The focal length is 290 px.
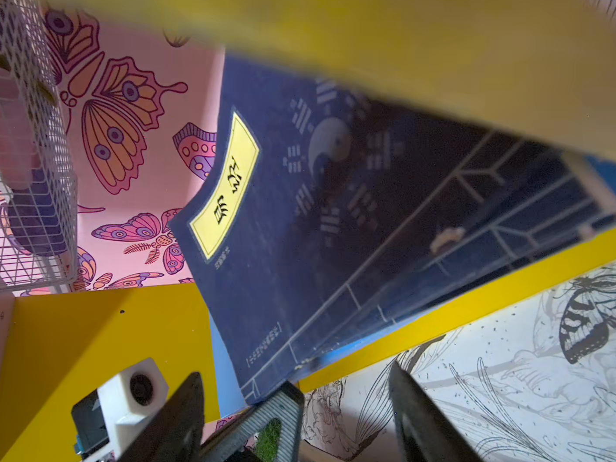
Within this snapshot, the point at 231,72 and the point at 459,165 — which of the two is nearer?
the point at 459,165

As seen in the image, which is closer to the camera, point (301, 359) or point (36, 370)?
point (301, 359)

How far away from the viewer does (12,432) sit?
0.327 meters

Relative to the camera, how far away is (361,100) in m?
0.098

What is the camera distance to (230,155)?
16.1 centimetres

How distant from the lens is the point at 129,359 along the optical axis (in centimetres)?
41.1

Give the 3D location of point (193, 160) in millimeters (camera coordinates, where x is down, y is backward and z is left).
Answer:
(-105, -459, 184)

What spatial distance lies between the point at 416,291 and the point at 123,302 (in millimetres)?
476

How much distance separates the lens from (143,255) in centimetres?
62.3

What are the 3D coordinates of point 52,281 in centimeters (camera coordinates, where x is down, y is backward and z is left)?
(4.9, -30.0, 26.9)

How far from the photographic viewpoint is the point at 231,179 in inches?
6.53

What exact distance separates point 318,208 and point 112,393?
0.566 ft

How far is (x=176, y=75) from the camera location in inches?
13.63

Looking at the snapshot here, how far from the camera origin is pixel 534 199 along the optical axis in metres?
0.068

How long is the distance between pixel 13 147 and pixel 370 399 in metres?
0.405

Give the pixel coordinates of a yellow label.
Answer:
(226,188)

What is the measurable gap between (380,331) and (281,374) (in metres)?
0.062

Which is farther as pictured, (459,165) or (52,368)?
(52,368)
